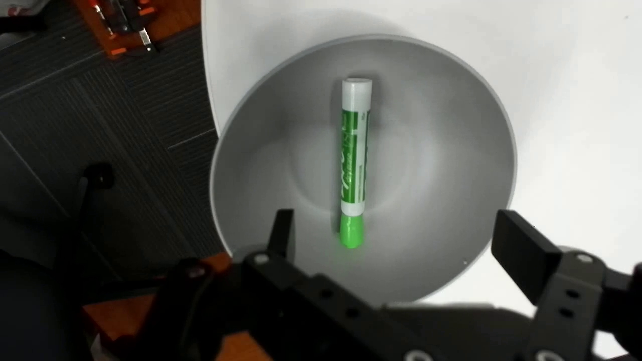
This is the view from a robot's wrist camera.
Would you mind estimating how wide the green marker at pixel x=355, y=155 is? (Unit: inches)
0.6 inches
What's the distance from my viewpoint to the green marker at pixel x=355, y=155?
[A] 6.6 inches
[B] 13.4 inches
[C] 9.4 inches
[C] 9.4 inches
